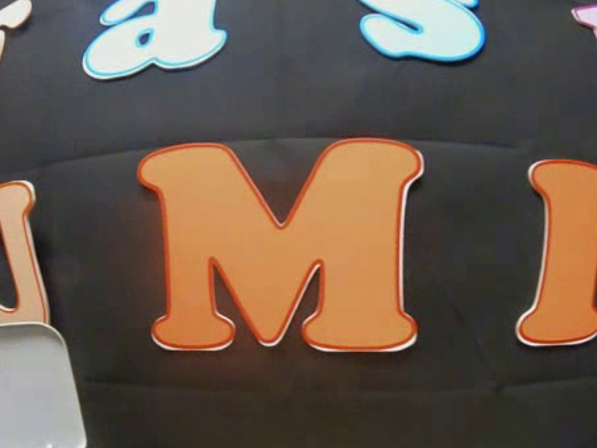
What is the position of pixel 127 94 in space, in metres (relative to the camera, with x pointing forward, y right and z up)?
(0.546, -0.228, 0.219)

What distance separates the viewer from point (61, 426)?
0.367m

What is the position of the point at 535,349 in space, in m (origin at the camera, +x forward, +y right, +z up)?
(0.484, 0.319, -0.166)

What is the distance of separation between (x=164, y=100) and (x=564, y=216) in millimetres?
540

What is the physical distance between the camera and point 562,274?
48.1 cm

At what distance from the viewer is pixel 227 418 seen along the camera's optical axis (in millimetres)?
523

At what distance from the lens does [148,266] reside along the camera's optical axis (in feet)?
1.742

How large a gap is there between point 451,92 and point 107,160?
0.453m

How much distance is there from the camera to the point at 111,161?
0.541 metres

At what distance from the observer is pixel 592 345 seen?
18.78 inches

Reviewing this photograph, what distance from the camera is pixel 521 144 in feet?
1.603

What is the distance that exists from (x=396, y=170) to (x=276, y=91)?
18.3 centimetres

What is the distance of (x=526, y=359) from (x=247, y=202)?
0.425m

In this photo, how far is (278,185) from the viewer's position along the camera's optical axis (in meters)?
0.516

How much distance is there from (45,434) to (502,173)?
63.8 centimetres

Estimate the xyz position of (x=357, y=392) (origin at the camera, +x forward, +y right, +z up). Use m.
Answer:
(0.505, 0.080, -0.239)

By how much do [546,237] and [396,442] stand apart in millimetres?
370

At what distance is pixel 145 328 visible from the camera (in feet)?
1.737
